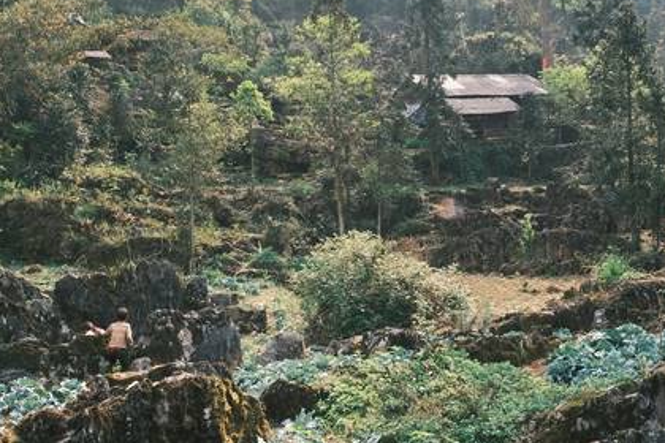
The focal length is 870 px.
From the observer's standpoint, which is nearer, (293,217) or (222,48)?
(293,217)

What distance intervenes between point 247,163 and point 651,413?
31061mm

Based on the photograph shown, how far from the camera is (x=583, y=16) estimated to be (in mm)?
41176

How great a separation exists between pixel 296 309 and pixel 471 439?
35.9ft

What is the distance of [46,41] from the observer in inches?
1322

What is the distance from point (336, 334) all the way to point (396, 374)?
5.84 m

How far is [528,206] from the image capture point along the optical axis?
3155 centimetres

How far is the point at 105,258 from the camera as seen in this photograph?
80.1ft

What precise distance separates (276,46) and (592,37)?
720 inches

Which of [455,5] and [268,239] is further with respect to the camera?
[455,5]

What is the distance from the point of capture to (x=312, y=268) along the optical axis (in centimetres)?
1512

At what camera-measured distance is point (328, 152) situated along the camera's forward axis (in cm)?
3174

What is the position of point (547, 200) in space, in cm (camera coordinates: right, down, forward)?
(781, -78, 3123)

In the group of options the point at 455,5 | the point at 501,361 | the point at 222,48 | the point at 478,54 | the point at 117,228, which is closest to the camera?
the point at 501,361

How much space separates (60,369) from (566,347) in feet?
18.5

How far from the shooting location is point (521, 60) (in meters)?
48.3

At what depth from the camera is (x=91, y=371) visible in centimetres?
999

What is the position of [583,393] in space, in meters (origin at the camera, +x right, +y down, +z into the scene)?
(2.04, 1.39, 7.00)

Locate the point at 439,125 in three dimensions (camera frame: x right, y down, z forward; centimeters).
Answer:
(444, -397, 3570)

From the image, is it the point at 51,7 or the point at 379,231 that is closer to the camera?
the point at 379,231

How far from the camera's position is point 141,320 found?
13813 mm

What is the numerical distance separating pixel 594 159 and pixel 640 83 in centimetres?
270

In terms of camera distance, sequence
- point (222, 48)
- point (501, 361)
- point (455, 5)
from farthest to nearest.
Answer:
point (455, 5)
point (222, 48)
point (501, 361)
